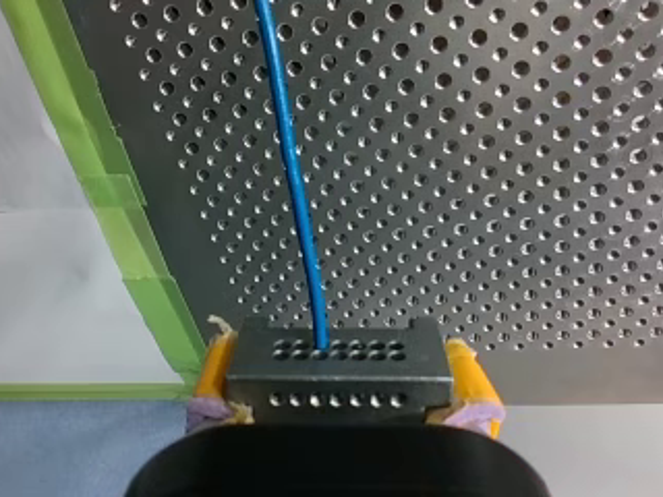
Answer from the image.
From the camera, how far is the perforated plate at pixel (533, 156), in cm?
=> 36.2 cm
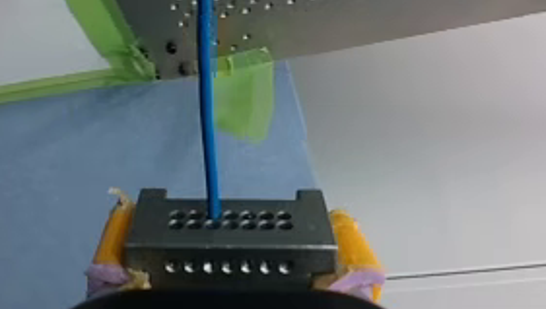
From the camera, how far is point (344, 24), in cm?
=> 52.6 cm
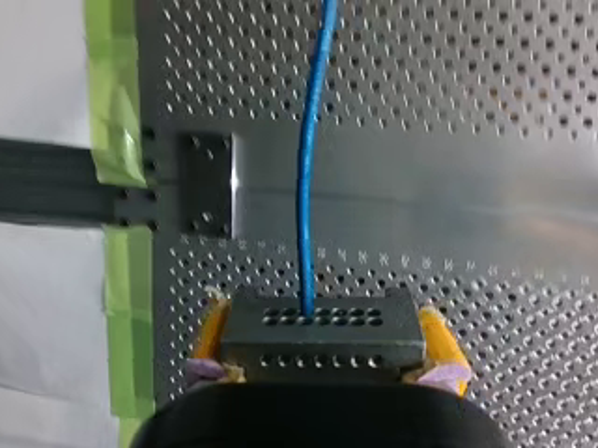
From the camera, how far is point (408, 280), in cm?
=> 53.0 cm
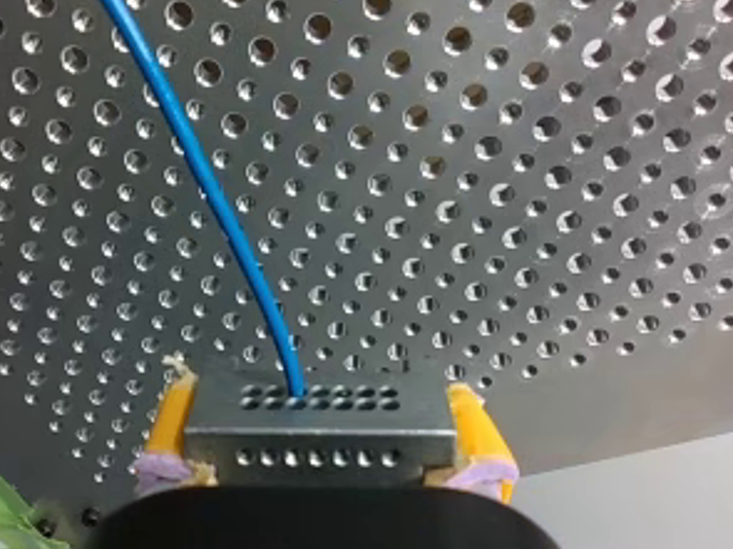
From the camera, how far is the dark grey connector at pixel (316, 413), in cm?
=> 11.3 cm
